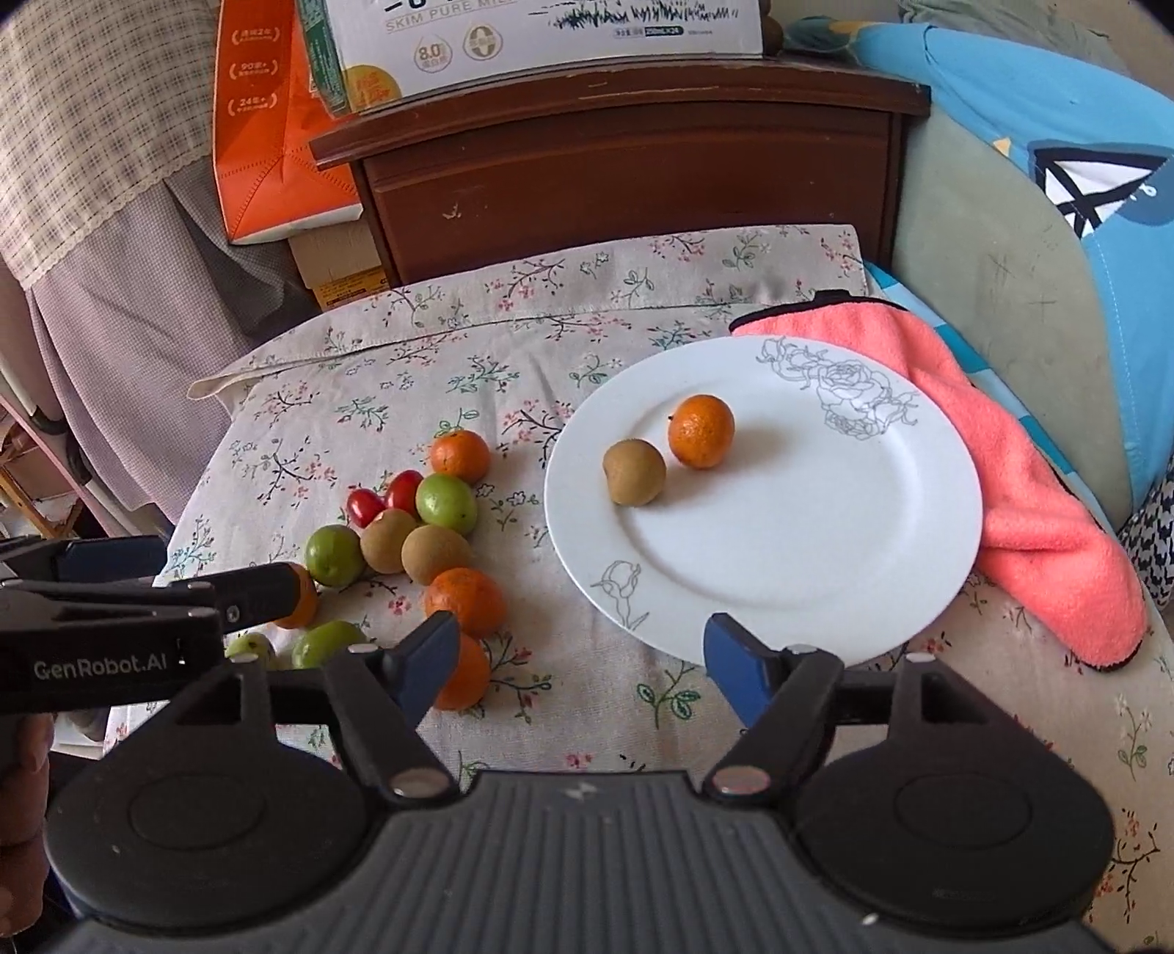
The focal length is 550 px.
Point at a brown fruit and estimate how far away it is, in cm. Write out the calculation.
Position in the image: (633, 465)
Edge pixels: (628, 440), (643, 505)
Apparent span = sqrt((643 - 628)^2 + (505 - 440)^2) = 67 px
Real span ≈ 3.0 cm
Distance = focal length * real span / apparent span = 550 * 3.0 / 67 = 24.6 cm
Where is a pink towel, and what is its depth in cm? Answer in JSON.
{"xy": [1045, 551], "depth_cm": 17.3}
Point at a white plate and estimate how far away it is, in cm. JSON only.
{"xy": [837, 525], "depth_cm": 21.9}
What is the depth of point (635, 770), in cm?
17.0
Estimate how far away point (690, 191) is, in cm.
38.0
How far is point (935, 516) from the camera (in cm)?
20.2
